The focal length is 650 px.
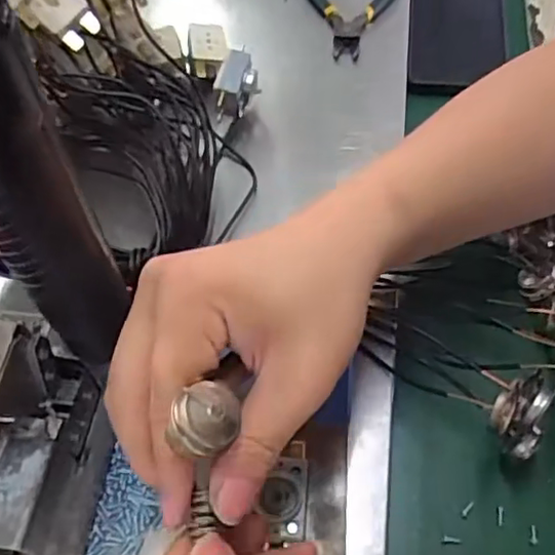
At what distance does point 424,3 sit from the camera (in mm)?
606

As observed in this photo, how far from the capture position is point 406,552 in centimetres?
33.2

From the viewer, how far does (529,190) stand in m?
0.351

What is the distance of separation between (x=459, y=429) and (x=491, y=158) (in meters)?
0.151

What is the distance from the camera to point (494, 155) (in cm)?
33.4

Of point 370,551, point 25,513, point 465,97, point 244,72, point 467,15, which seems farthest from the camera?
point 467,15

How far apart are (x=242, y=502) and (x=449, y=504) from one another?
167 mm

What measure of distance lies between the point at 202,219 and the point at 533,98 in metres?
0.201

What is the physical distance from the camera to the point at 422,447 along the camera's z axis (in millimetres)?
361

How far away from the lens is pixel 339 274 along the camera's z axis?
0.852 ft

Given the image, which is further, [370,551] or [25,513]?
[370,551]

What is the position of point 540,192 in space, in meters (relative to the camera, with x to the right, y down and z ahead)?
(0.144, -0.046, 0.356)

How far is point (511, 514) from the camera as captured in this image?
0.343 m

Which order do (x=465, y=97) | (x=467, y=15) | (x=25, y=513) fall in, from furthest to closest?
(x=467, y=15), (x=465, y=97), (x=25, y=513)

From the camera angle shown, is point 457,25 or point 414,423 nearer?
point 414,423

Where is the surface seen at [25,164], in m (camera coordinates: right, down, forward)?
(-0.069, -0.030, 0.181)

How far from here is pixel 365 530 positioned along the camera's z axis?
32.0 centimetres

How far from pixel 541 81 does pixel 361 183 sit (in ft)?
0.454

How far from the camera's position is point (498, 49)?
640 millimetres

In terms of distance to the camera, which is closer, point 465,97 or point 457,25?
point 465,97

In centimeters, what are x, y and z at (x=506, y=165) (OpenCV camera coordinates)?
(11.8, -5.7, 33.6)

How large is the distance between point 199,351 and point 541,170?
0.223 meters
